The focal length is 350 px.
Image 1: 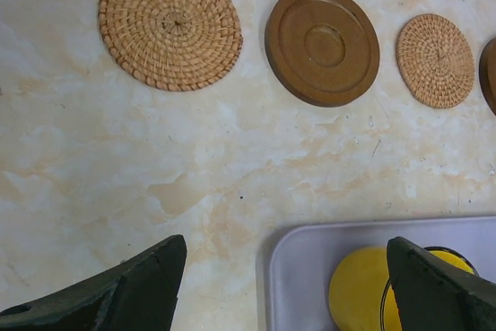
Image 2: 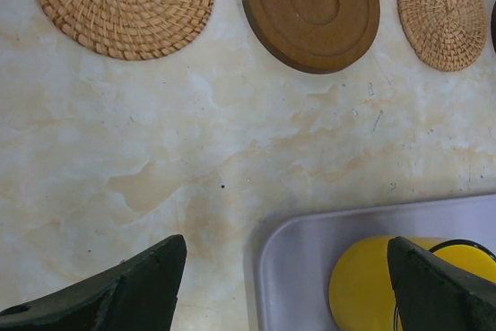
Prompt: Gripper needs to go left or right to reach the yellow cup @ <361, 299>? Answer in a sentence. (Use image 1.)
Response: To bring the tool in line with the yellow cup @ <361, 299>, nudge it right.

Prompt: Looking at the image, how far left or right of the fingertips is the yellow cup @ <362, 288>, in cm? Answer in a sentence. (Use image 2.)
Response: The sideways correction needed to align the end effector with the yellow cup @ <362, 288> is 4.8 centimetres to the right.

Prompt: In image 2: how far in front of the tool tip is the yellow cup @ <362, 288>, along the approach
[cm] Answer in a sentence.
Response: The approach-axis offset between the TCP and the yellow cup @ <362, 288> is 1.8 centimetres.

